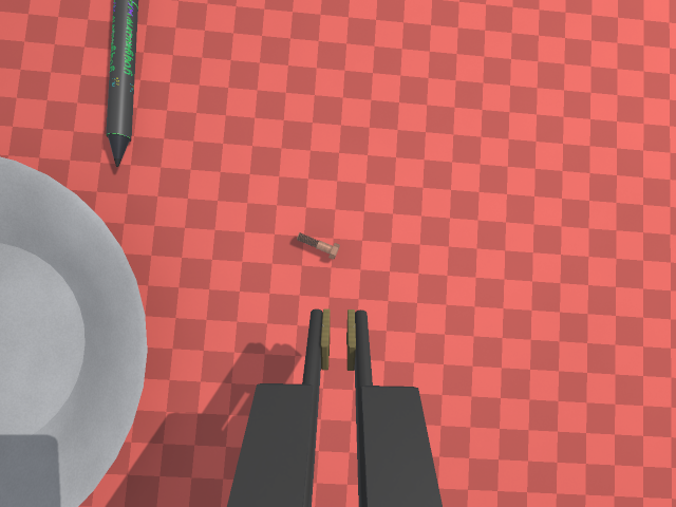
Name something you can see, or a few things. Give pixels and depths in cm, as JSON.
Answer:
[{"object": "pen", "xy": [121, 76], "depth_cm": 13.5}, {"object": "bolt", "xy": [319, 245], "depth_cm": 13.7}]

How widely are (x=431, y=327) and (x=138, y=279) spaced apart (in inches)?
5.13

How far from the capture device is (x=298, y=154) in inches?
5.70

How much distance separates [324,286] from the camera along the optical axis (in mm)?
141

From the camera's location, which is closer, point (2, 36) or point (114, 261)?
point (114, 261)

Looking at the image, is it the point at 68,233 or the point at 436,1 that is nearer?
the point at 68,233

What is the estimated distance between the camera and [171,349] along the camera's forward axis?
0.449 feet

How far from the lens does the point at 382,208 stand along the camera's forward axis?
14.5 centimetres

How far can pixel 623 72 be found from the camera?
15.4cm

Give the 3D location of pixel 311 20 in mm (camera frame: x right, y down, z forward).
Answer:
(-13, -109, 149)

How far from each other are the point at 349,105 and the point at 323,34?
3.6 centimetres

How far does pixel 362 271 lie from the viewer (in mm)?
142

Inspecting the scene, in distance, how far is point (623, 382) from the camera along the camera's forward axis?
14.4 cm

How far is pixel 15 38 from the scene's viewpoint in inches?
5.63

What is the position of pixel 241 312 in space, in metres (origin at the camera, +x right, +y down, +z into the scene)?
(-0.042, 0.026, 0.139)

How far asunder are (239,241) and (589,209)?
163mm

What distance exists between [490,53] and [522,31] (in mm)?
20
